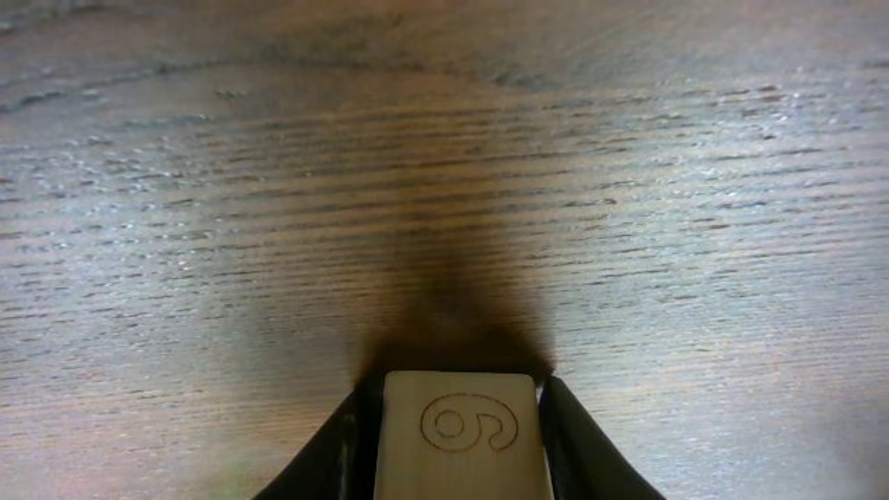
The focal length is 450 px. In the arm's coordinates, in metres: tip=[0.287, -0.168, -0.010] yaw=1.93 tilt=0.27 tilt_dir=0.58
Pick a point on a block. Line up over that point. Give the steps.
Block: at (459, 435)
Spot straight below the gripper: (440, 395)
Gap right in the image ≈ 0.002 m
Gap up in the image ≈ 0.012 m (as if seen from straight overhead; perspective puts the point's pixel below the landing spot)
Image right, in the arm's axes = (cos(yaw), sin(yaw)) = (cos(1.93), sin(1.93)) = (-0.352, 0.936)
Image up, in the arm's axes = (-sin(yaw), cos(yaw)) = (-0.936, -0.352)
Move = gap right × image right + gap up × image up = 0.002 × (-0.352, 0.936) + 0.012 × (-0.936, -0.352) = (-0.012, -0.002) m
Goal = tip + move = (0.287, -0.168) + (-0.012, -0.002) = (0.275, -0.170) m
Distance to move = √((-0.012)² + (-0.002)²) = 0.012 m
Already lined up (within 0.02 m)? 0.012 < 0.02, so yes
